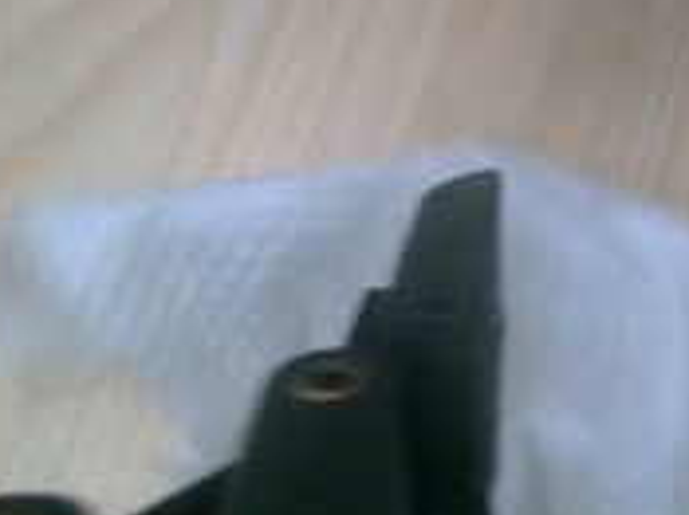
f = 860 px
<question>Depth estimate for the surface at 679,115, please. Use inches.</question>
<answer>About 7.0 in.</answer>
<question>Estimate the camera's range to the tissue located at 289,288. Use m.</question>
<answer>About 0.161 m.</answer>
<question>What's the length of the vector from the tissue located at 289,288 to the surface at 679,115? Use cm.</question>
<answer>9.2 cm or so.</answer>
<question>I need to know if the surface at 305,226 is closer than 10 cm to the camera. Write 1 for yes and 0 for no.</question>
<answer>0</answer>
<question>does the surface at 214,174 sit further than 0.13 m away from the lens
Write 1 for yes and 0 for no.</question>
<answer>1</answer>
